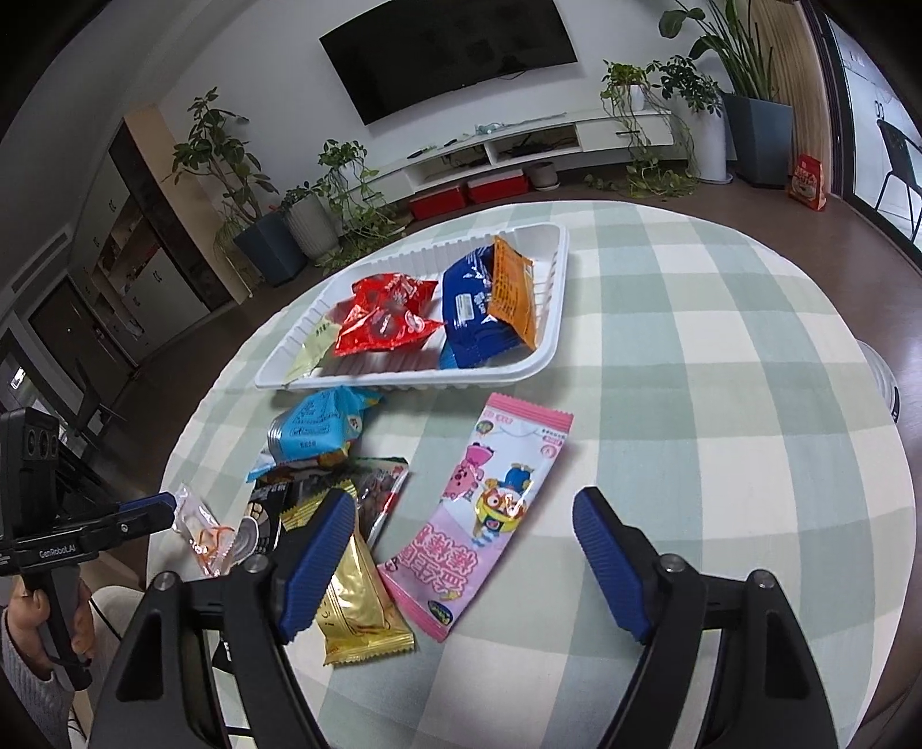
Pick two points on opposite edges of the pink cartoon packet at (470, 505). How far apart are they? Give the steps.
Physical size ≈ 3.7 cm
Edges: (445, 488), (512, 532)
Size in the image = √((512 − 445)² + (532 − 488)²) = 80 px
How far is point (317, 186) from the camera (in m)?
1.85
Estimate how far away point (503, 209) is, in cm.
44.7
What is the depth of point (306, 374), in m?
0.26
